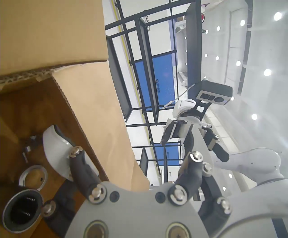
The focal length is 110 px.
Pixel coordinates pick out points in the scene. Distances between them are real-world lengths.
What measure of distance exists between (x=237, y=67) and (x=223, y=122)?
2459 millimetres

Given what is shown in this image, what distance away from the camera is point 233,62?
4316 millimetres

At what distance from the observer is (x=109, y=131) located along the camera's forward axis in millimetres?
161

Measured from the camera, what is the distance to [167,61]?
256.9 cm

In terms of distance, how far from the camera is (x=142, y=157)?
5.503 ft

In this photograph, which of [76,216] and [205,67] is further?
[205,67]

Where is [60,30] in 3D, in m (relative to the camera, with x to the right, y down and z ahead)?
(-0.065, -0.076, 0.083)

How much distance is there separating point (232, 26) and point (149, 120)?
5.132 meters

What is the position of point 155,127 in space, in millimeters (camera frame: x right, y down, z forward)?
(619, 234, 3732)

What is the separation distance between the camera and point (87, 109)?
120mm

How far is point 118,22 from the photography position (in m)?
0.612

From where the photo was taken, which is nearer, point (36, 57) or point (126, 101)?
point (36, 57)

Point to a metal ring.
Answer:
[33, 177]

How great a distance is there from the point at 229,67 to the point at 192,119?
6233 mm

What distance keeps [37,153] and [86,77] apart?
0.595 feet

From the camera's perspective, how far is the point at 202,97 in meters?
0.243

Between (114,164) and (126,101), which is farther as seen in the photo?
(126,101)

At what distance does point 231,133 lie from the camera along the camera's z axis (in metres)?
4.592

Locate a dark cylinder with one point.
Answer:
(21, 211)
